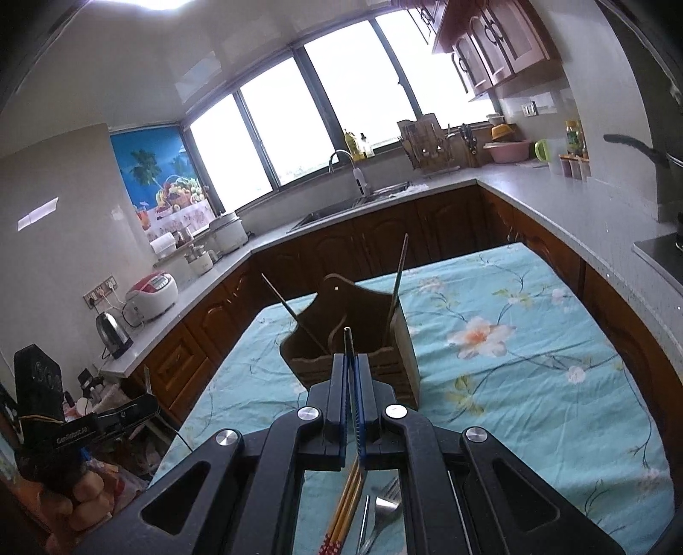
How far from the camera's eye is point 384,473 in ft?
0.760

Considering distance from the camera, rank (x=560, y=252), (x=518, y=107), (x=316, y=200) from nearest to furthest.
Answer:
1. (x=560, y=252)
2. (x=518, y=107)
3. (x=316, y=200)

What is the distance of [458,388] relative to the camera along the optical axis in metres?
0.291

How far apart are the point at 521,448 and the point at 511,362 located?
0.121 m

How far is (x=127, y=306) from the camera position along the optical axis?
41.00 inches

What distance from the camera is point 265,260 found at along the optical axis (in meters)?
1.522

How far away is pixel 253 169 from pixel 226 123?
51.0cm

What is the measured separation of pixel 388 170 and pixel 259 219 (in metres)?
1.056

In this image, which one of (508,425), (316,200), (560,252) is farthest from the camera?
(316,200)

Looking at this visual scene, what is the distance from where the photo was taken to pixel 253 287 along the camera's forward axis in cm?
149.1

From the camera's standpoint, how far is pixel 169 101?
4.131 ft

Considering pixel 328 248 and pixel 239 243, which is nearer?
pixel 328 248

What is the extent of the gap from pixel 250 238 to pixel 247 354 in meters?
1.633

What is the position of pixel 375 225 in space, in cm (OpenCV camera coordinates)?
(14.4, -33.2, 126.9)

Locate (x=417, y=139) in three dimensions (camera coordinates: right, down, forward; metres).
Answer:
(0.412, -0.886, 1.304)

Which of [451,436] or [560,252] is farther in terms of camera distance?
[560,252]

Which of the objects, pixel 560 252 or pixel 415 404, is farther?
pixel 560 252

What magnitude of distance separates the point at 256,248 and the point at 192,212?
879 mm

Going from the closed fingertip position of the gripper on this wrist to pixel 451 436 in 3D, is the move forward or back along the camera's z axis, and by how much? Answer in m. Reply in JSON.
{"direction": "back", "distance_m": 0.060}

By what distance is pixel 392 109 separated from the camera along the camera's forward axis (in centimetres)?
148.5

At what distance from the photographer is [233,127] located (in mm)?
1722

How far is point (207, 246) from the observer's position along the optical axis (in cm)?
168.8

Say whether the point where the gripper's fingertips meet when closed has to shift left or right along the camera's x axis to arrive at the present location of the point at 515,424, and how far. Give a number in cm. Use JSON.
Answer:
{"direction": "right", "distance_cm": 18.1}

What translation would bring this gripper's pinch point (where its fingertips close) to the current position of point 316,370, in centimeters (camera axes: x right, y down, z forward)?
(-3.5, 5.2, 16.0)

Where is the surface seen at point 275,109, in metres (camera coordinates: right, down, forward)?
(-0.544, -1.410, 1.615)

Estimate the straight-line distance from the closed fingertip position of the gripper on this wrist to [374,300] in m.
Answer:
0.169

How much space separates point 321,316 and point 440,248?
1.081 meters
